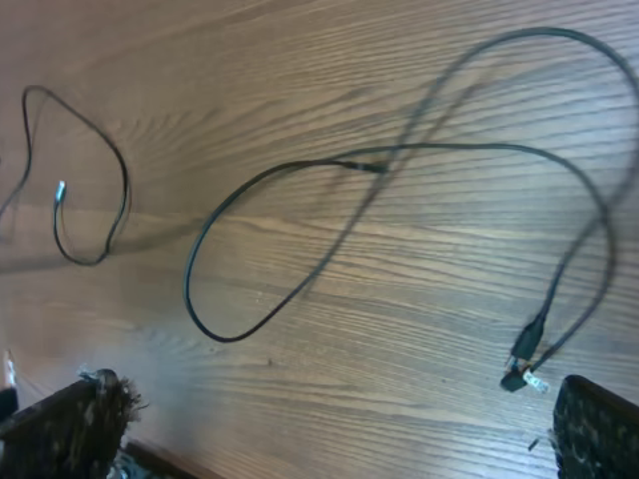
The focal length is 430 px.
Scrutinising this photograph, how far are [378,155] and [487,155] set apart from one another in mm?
94

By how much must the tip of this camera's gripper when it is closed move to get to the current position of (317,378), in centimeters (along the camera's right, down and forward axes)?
(-0.7, 11.1, 36.0)

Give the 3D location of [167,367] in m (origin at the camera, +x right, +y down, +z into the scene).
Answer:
(-0.209, 0.177, 0.610)

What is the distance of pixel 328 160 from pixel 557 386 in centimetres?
27.0

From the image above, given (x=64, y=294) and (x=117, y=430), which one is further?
(x=64, y=294)

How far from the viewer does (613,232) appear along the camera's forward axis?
282 millimetres

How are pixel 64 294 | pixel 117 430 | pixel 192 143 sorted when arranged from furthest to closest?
pixel 64 294 → pixel 192 143 → pixel 117 430

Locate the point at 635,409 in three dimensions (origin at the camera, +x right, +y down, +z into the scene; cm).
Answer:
(5.5, 3.0, 7.1)

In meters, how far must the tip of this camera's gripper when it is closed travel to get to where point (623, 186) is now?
0.28

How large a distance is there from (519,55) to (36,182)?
2.516 ft

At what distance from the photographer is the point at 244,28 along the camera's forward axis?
1.461ft

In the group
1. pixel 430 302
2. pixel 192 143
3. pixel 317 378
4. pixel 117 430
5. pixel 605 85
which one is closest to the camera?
pixel 117 430

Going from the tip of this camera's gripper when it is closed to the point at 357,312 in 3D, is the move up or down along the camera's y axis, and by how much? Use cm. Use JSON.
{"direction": "down", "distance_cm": 3.5}

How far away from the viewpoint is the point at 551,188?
30.1cm

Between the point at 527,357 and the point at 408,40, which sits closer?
the point at 527,357

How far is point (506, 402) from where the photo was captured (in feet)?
1.12

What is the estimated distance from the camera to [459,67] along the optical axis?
32.6 centimetres

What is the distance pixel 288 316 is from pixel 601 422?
0.40 m

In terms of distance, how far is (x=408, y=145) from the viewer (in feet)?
1.18

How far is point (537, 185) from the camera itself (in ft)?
1.00

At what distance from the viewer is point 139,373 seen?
2.143 ft

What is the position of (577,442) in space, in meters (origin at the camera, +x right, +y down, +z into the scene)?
(0.052, 0.041, 0.083)

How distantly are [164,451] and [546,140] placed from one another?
25.42 inches

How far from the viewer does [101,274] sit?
67.2cm

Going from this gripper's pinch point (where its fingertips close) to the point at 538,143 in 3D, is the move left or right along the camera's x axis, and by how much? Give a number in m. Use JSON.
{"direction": "right", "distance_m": 0.153}

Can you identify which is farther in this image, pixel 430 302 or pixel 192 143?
pixel 192 143

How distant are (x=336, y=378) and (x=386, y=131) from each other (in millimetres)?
249
